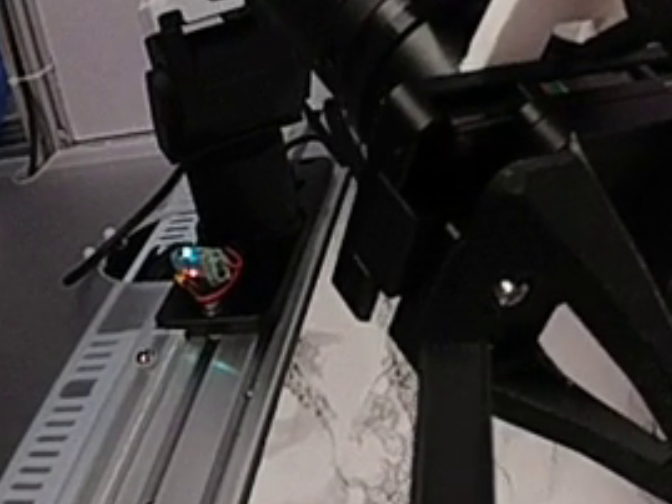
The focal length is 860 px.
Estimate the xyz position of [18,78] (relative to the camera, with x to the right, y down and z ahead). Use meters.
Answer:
(-0.285, -0.155, 0.729)

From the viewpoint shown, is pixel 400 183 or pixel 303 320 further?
pixel 303 320

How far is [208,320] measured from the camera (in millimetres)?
455

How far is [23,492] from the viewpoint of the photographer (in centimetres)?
37.3

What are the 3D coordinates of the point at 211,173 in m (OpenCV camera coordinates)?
(-0.071, -0.045, 0.488)

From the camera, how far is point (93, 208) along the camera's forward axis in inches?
24.96

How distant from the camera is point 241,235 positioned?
0.507 metres

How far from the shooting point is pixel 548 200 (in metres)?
0.157

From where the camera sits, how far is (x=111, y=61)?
28.84 inches

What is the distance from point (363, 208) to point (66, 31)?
24.16 inches

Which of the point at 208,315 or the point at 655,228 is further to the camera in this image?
the point at 208,315

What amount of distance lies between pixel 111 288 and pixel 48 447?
0.477ft

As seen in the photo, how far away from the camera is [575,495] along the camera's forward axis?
1.031ft

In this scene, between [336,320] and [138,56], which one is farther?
[138,56]

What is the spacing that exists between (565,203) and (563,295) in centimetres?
1.8

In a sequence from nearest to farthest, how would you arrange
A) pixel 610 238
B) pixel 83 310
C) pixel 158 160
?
pixel 610 238
pixel 83 310
pixel 158 160

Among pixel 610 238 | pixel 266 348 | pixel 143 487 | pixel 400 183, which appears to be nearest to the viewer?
pixel 610 238

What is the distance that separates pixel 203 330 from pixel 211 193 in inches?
3.36

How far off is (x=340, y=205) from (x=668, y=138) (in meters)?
0.381

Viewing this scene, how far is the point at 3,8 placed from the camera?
0.706m

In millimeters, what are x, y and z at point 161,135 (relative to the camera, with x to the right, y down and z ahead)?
(-97, -64, 471)

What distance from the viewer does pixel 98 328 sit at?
48.5 cm

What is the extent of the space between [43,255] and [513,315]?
47.4cm
